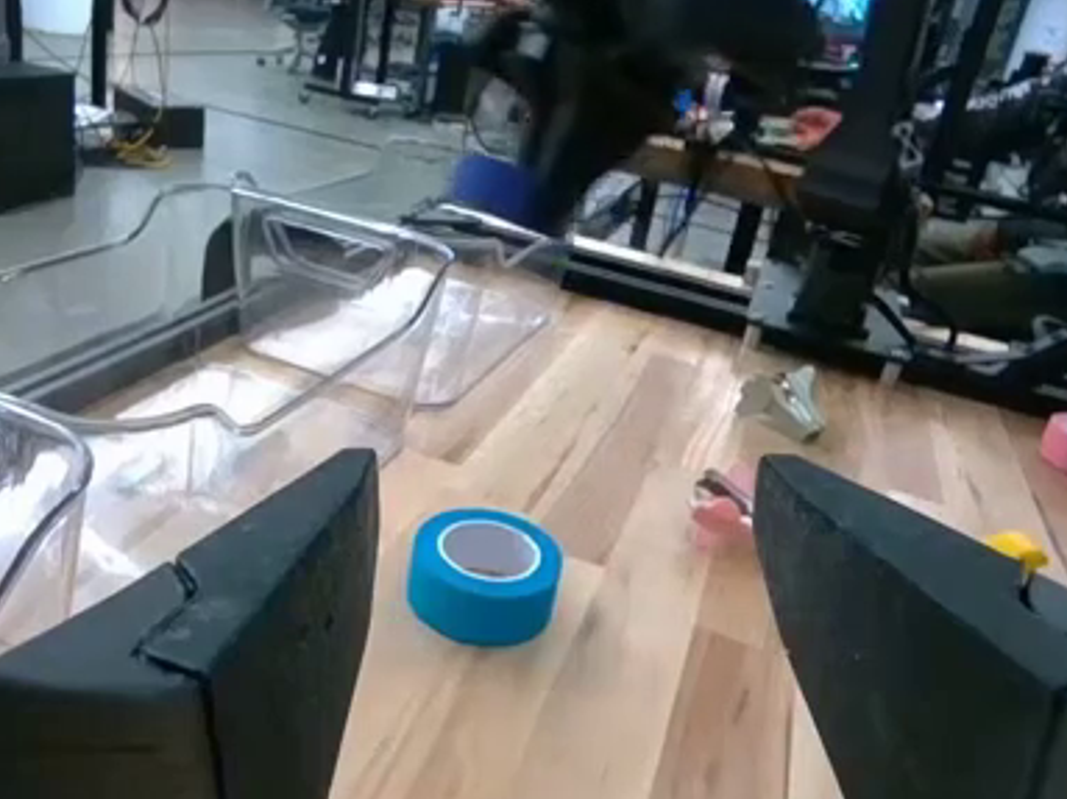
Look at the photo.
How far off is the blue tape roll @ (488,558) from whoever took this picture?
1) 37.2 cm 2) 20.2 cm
1)
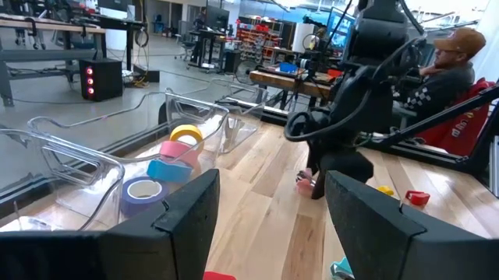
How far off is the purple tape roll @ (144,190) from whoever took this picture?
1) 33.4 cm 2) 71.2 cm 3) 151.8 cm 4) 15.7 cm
1)
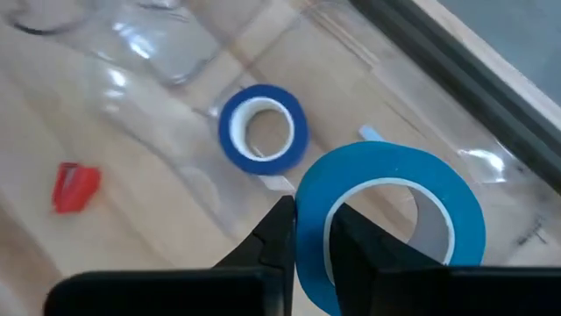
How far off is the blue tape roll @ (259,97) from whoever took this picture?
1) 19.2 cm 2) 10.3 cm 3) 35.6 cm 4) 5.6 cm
1)
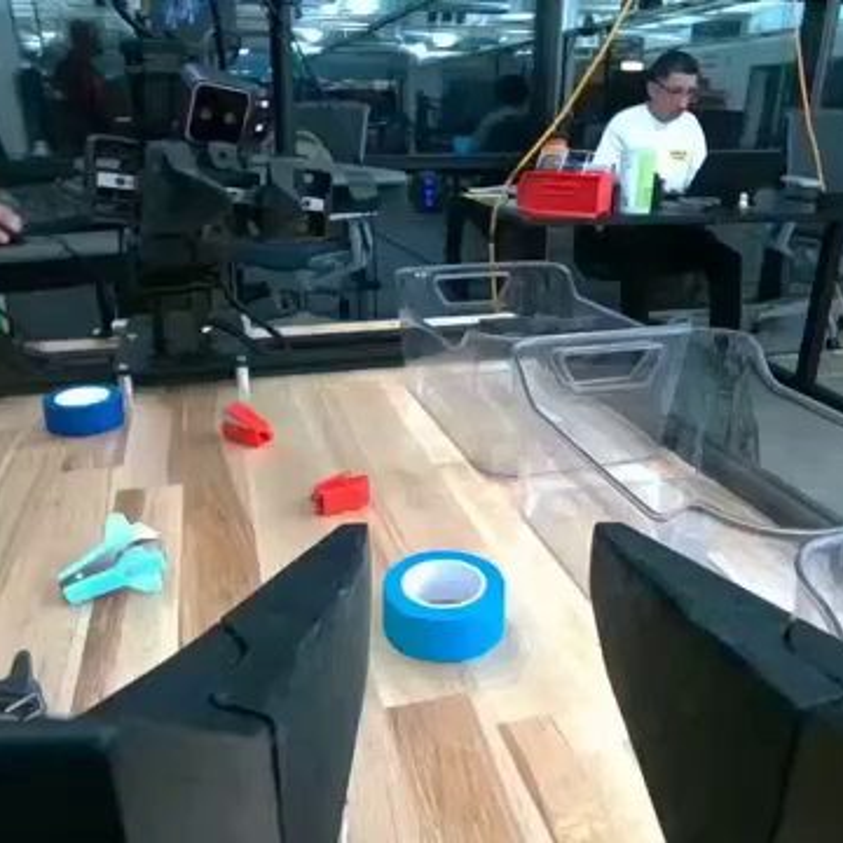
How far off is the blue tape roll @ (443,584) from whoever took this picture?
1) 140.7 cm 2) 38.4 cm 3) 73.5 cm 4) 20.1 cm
2)
